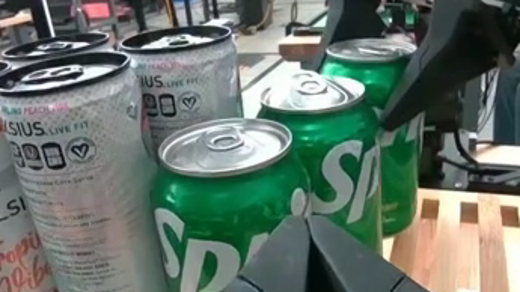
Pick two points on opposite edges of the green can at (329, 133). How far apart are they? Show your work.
Real size ≈ 9.1 cm
Edges: (297, 74), (380, 227)
Size in pixels = √((380 − 297)² + (227 − 74)²) = 174 px
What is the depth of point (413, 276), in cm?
30.1
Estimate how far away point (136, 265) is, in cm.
20.9
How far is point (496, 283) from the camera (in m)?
0.286
